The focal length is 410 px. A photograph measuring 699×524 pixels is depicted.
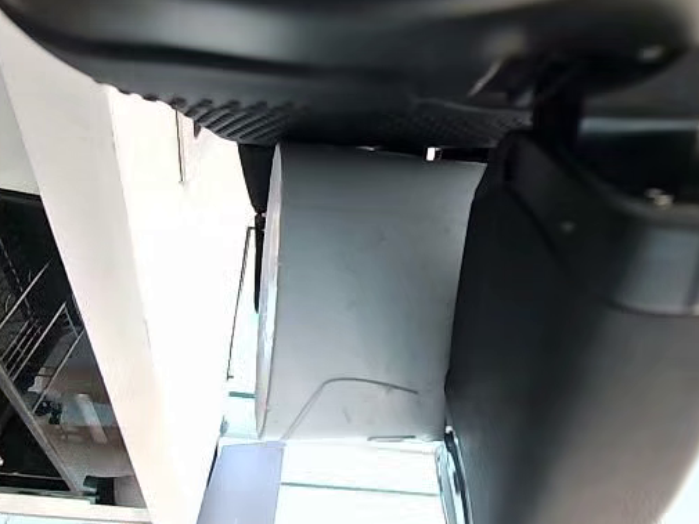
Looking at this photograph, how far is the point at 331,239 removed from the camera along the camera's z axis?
8.0 cm

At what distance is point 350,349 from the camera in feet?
0.27

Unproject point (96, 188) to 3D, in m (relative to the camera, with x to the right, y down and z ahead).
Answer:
(-0.117, -0.034, 0.201)

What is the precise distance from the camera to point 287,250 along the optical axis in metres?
0.08

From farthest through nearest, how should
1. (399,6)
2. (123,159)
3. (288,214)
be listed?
(123,159) > (288,214) > (399,6)

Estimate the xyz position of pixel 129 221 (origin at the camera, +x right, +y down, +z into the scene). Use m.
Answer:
(-0.109, -0.020, 0.216)

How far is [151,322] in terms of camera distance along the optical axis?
28.1 centimetres

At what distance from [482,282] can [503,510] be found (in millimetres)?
34

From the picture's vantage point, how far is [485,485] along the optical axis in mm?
63

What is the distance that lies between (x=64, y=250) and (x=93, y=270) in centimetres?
1.7

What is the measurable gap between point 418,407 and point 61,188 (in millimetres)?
199

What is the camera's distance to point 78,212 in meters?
0.21

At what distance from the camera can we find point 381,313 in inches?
3.18

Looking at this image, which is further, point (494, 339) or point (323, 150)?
point (323, 150)

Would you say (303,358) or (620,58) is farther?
(303,358)

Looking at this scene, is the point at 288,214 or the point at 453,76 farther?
the point at 288,214

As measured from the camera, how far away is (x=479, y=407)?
0.07 meters

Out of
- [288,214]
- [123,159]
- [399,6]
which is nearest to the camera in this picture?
[399,6]

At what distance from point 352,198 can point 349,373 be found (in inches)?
1.37

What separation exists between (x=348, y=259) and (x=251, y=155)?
0.04 meters

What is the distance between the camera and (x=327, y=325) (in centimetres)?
8.1

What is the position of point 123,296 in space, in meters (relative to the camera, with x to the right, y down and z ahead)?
(-0.133, 0.021, 0.255)

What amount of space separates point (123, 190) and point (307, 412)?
0.17 meters
